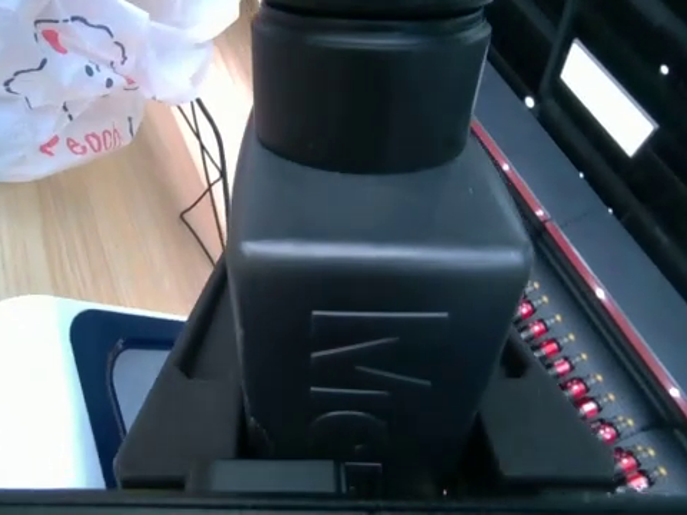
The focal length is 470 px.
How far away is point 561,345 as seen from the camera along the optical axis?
6.847 ft

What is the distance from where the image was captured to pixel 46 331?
11.0 cm

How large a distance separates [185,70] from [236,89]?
1.039 feet

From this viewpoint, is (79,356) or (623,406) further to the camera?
(623,406)

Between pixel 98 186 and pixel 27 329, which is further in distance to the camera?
pixel 98 186

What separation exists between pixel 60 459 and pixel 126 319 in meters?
0.047

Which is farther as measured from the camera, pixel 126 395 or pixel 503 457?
pixel 126 395

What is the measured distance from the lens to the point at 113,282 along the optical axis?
0.845 feet

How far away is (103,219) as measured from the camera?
28.3 cm

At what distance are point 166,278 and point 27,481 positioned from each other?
0.240 meters

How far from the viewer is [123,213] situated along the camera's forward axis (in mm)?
315

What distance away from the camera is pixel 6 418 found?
0.101 metres

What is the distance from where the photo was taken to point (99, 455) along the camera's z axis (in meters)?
0.103

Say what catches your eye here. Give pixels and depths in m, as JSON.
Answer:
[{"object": "bottle", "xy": [369, 245], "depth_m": 0.058}]

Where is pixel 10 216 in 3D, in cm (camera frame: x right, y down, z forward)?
(-15.4, -1.9, 20.2)

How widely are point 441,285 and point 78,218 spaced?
0.259 metres

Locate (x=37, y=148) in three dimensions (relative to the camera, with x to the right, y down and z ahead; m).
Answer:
(-0.134, -0.048, 0.192)

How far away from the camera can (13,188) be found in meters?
0.214
